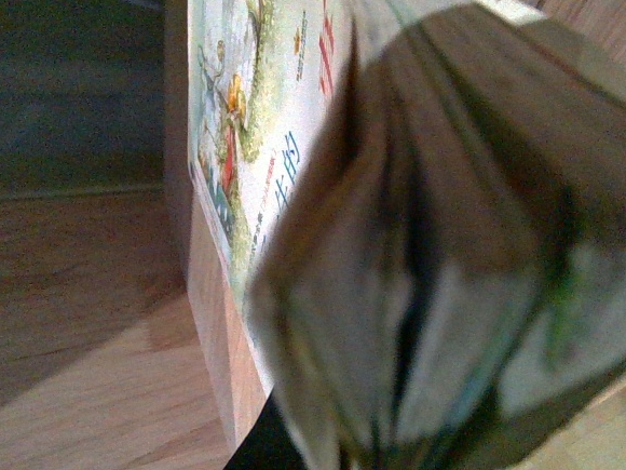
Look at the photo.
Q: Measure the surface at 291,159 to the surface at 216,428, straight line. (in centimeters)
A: roughly 23.8 centimeters
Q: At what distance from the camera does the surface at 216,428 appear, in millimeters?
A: Around 286 millimeters.
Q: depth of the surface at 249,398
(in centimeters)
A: Its depth is about 21.8 centimeters.
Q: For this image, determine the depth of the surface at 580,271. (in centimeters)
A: About 6.6 centimeters from the camera.
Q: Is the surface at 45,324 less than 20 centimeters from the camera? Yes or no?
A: no
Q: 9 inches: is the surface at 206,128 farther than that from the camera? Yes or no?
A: no
